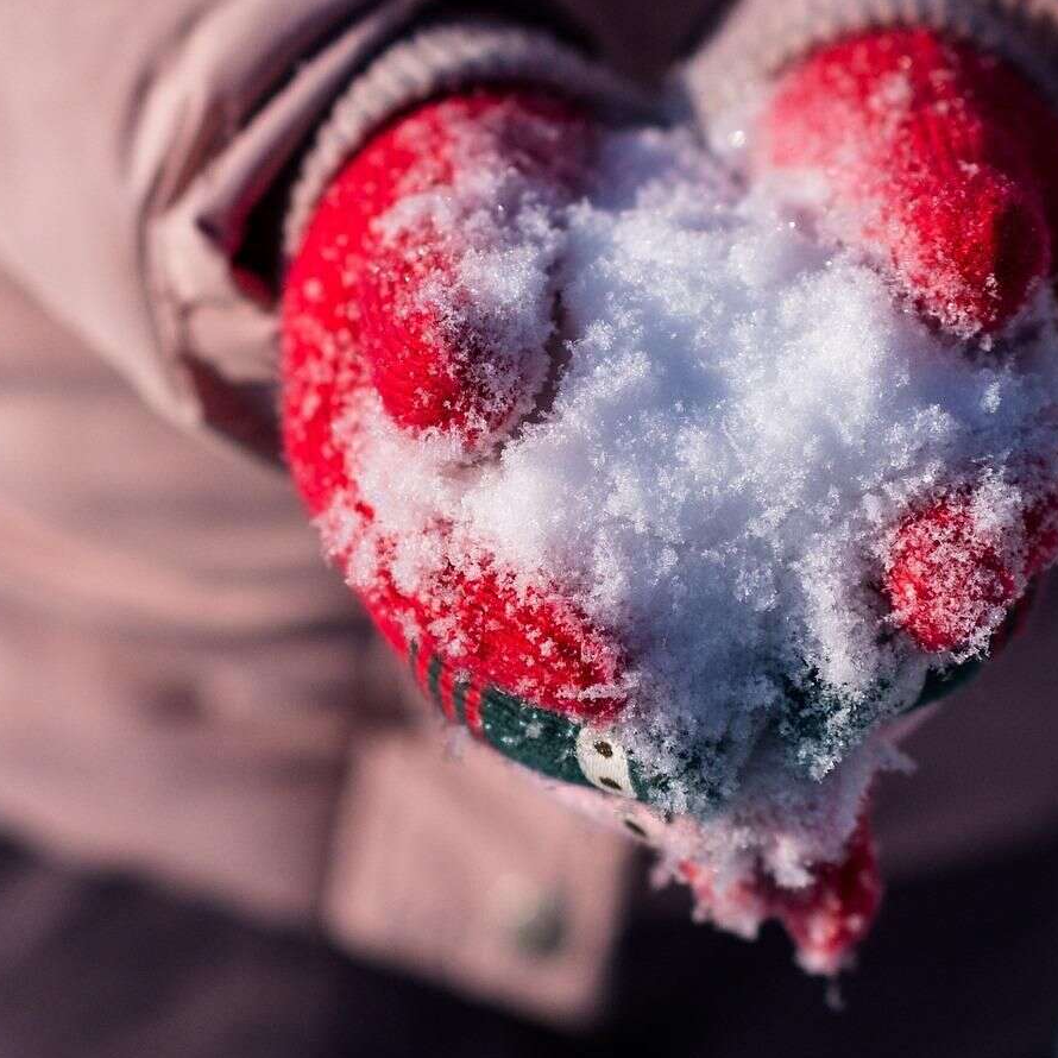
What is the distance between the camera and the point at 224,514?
64.2 cm
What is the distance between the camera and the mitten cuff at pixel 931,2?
47.3 cm
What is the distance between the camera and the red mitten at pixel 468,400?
42.4 cm
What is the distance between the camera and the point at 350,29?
48.0 cm
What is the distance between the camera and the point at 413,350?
42.4 cm
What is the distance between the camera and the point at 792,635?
43.0 cm
